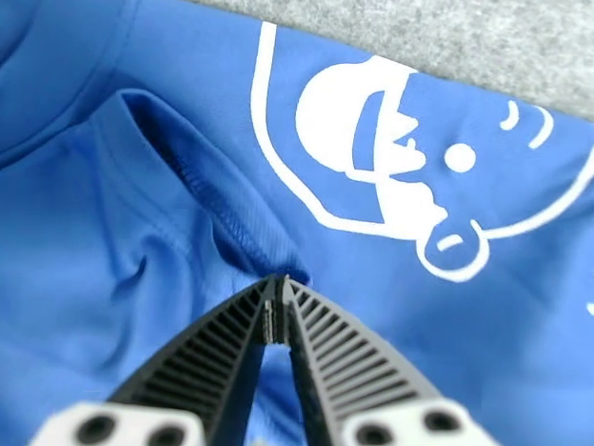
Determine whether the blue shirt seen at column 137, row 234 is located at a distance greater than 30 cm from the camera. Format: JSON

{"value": false}

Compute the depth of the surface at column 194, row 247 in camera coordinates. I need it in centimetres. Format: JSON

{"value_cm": 14.7}

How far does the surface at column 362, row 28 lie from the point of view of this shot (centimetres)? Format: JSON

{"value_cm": 16.1}

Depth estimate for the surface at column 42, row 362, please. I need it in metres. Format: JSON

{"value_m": 0.147}

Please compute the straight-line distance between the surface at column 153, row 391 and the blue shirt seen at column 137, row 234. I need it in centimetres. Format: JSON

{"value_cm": 7.2}

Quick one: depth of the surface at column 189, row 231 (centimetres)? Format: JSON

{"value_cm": 14.7}

